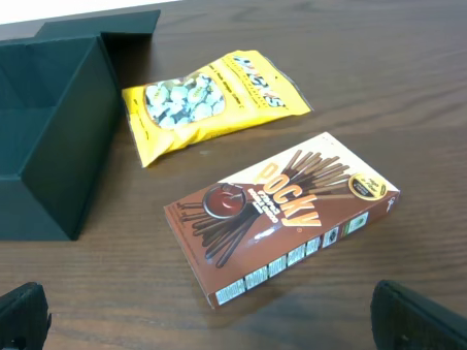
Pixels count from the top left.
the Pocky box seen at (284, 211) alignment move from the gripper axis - right 0.054 m and down 0.040 m
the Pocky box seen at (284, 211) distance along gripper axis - 0.129 m
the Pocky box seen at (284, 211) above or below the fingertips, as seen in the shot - above
